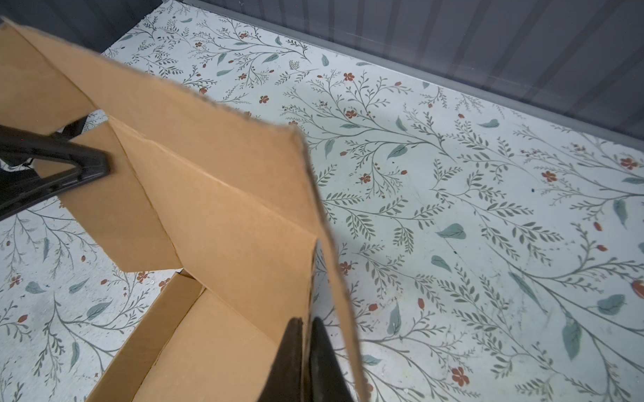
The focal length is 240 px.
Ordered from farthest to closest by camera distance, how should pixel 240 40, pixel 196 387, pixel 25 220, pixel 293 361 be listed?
pixel 240 40, pixel 25 220, pixel 196 387, pixel 293 361

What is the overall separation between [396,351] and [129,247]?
0.258 m

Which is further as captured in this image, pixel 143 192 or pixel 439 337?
pixel 439 337

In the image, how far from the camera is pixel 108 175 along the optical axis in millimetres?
142

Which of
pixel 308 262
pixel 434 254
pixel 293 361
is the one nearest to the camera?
pixel 293 361

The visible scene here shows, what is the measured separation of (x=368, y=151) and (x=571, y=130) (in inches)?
10.41

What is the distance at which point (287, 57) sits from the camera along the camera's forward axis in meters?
0.421

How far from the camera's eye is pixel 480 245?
28.2 cm

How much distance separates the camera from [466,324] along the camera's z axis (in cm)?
25.2

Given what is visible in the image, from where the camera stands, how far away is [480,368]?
9.37 inches

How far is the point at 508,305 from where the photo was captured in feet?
0.846

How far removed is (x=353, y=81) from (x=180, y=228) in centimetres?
33.9

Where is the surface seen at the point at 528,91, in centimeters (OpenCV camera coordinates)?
(30.2, -15.1, 36.8)

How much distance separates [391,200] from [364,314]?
0.132m

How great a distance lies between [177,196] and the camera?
0.139 metres

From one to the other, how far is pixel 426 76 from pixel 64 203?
1.504ft

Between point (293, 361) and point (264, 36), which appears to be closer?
point (293, 361)

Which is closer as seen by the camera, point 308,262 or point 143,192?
point 308,262

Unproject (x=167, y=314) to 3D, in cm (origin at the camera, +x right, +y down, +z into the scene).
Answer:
(-15.3, 10.5, 22.5)

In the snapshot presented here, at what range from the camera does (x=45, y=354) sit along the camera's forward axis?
250mm

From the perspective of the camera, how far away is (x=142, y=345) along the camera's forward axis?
21.0cm

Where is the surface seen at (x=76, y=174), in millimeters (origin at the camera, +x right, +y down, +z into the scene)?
(-149, -15, 133)
